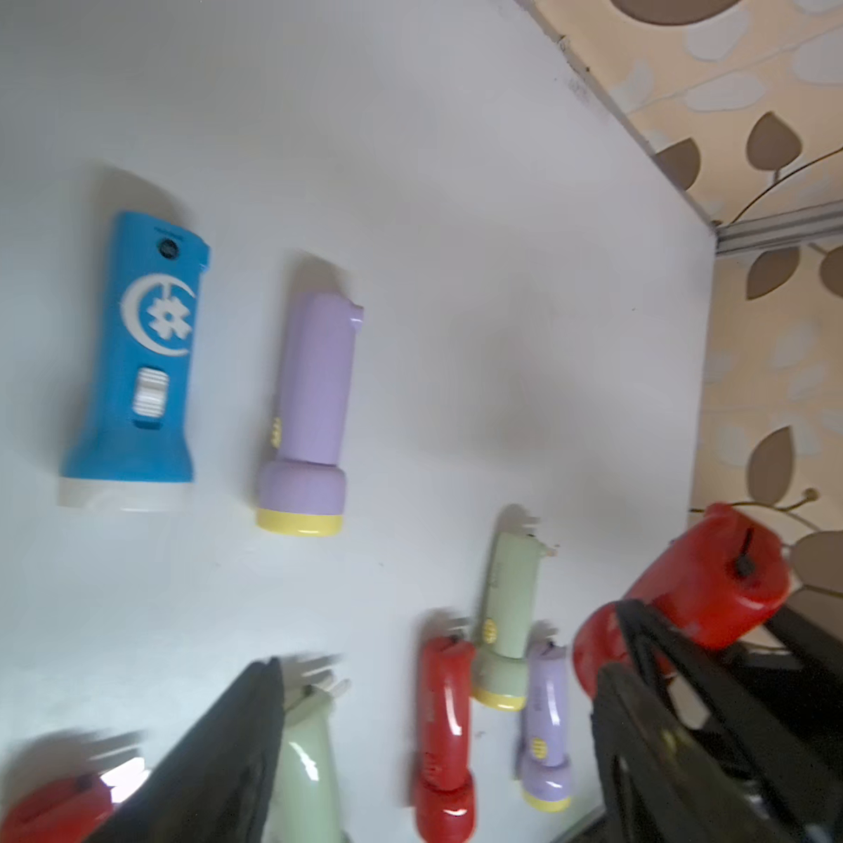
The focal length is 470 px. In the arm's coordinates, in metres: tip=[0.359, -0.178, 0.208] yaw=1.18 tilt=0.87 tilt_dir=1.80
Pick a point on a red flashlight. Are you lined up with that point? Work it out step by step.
Red flashlight: at (442, 794)
Where the gripper would land if it went straight down: (171, 530)
Offset right in the image ≈ 0.158 m
Offset up in the image ≈ -0.190 m
Image right, in the arm's axes = (cos(yaw), sin(yaw)) = (cos(1.18), sin(1.18)) = (0.381, 0.925)
Image up, in the arm's axes = (-sin(yaw), cos(yaw)) = (-0.925, 0.381)
Move = offset right × image right + offset up × image up = 0.158 × (0.381, 0.925) + (-0.190) × (-0.925, 0.381) = (0.236, 0.074) m
New position = tip + move = (0.359, -0.178) + (0.236, 0.074) = (0.595, -0.104) m
Length of the move = √(0.236² + 0.074²) = 0.247 m
Lined up (within 0.02 m)? 0.247 ≥ 0.02, so no
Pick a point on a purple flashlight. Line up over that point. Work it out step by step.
Purple flashlight: at (302, 481)
Where the gripper would land if it went straight down: (171, 530)
Offset right in the image ≈ 0.048 m
Offset up in the image ≈ 0.022 m
Image right, in the arm's axes = (cos(yaw), sin(yaw)) = (cos(1.18), sin(1.18)) = (0.381, 0.925)
Image up, in the arm's axes = (-sin(yaw), cos(yaw)) = (-0.925, 0.381)
Move = offset right × image right + offset up × image up = 0.048 × (0.381, 0.925) + 0.022 × (-0.925, 0.381) = (-0.002, 0.053) m
New position = tip + move = (0.359, -0.178) + (-0.002, 0.053) = (0.357, -0.125) m
Length of the move = √((-0.002)² + 0.053²) = 0.053 m
Lined up before moving (within 0.02 m)? 0.053 ≥ 0.02, so no
